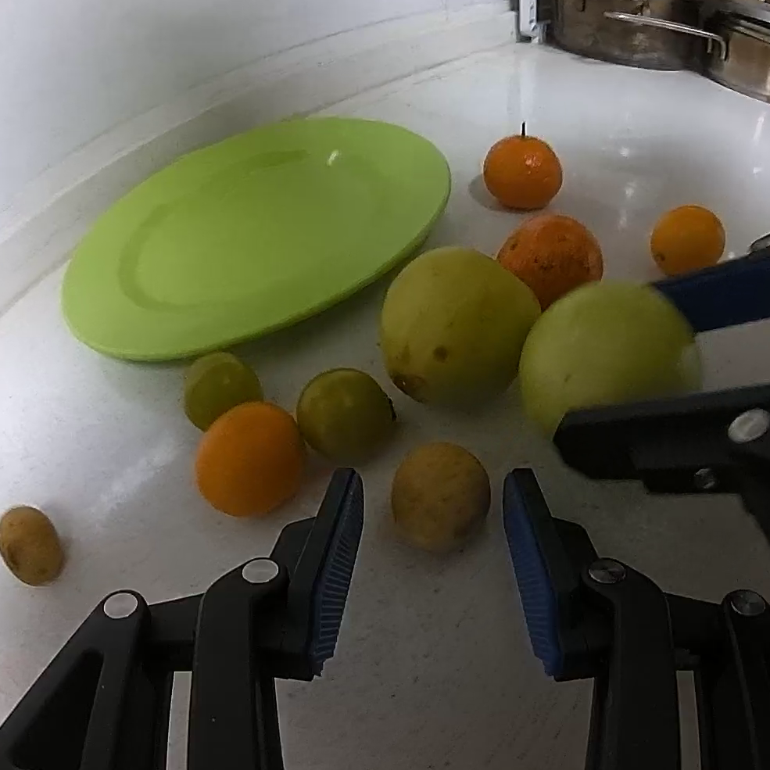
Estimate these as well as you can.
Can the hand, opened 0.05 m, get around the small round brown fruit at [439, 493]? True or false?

True

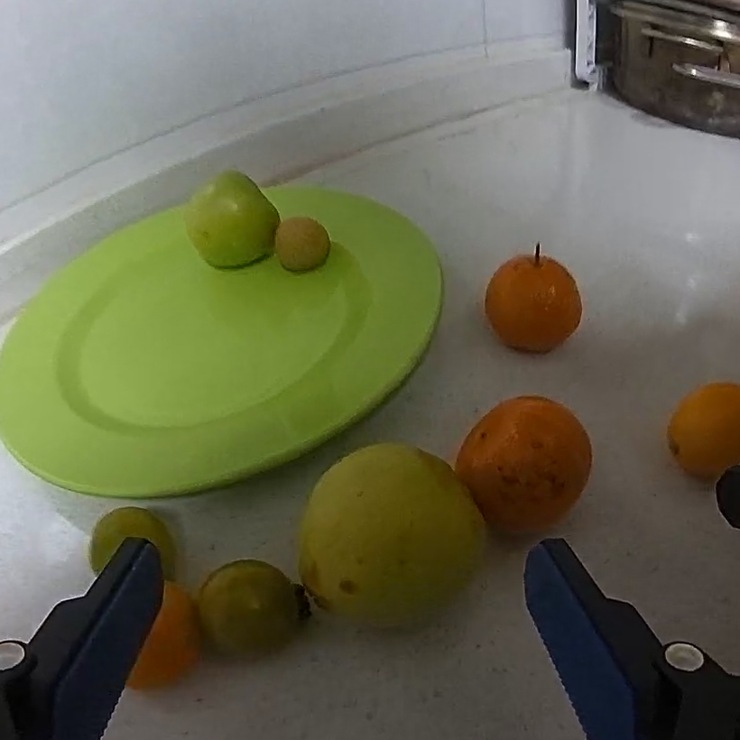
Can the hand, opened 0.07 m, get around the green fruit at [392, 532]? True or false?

True

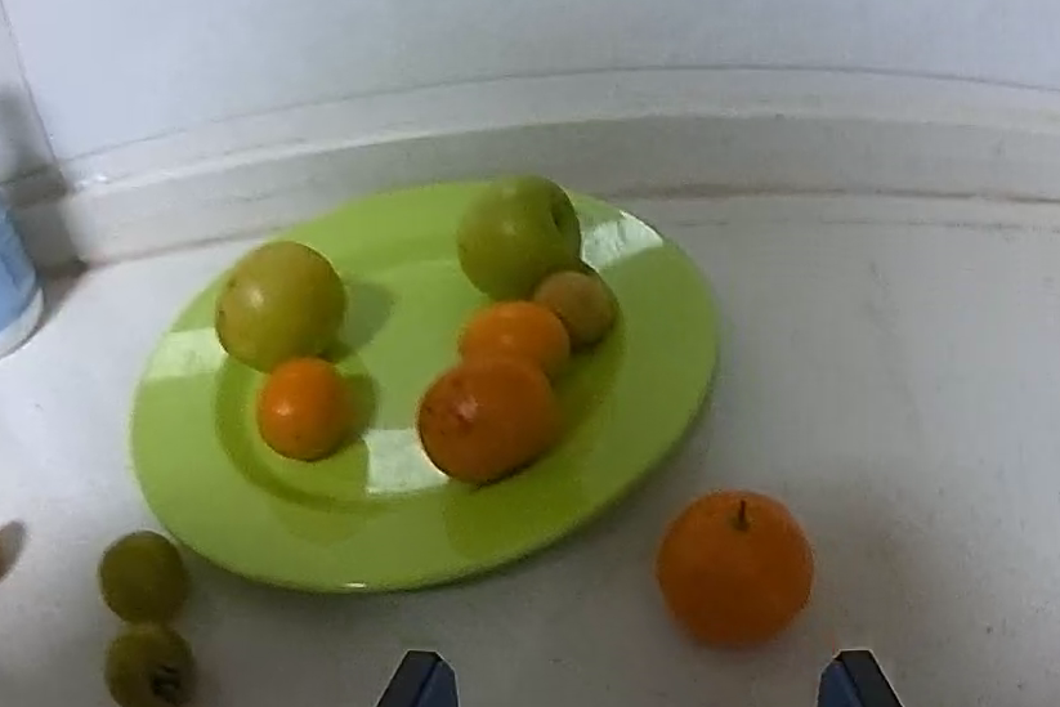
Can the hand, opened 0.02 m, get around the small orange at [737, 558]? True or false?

False

